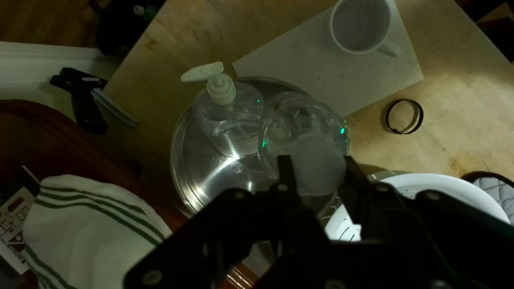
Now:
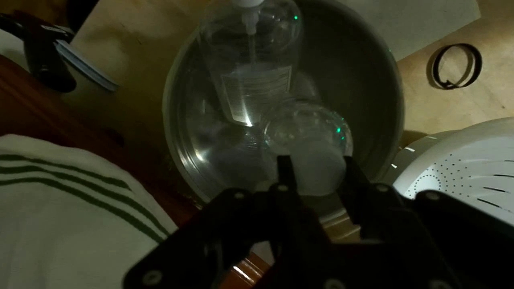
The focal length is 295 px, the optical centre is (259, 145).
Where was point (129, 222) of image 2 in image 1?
[145, 237]
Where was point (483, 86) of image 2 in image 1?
[427, 132]
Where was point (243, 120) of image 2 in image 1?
[232, 156]
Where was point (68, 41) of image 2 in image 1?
[101, 88]
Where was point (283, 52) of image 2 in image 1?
[252, 124]
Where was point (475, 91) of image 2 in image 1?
[420, 136]
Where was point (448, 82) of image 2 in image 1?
[395, 128]
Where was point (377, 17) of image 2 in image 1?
[340, 77]
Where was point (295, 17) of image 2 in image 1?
[258, 100]
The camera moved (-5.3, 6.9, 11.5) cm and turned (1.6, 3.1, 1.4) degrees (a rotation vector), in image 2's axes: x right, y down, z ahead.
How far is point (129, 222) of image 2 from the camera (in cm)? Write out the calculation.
Same point in image 1: (145, 237)
Lens distortion: small
With the camera's turn undone = (145, 237) rotated by (-1.6, -3.1, -1.4) degrees = (128, 251)
Shift in y = 251 - 222 = 29 px
Pixels from centre = 251 - 145 = 106 px
Depth = (focal length · move down - pixels from centre · move ahead) / shift = (295 · 6.9 - 106 · 11.5) / 29 = (2035.5 - 1219) / 29 = 816.5 / 29 = 28.2 cm
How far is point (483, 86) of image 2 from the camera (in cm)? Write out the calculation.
Same point in image 1: (427, 132)
Lens distortion: small
With the camera's turn undone = (427, 132) rotated by (-1.6, -3.1, -1.4) degrees = (406, 137)
Shift in x = 406 - 483 = -77 px
Pixels from centre = 406 - 259 = 147 px
Depth = (focal length · move right - pixels from centre · move ahead) / shift = (295 · (-5.3) - 147 · 11.5) / (-77) = (-1563.5 - 1690.5) / (-77) = -3254 / (-77) = 42.3 cm
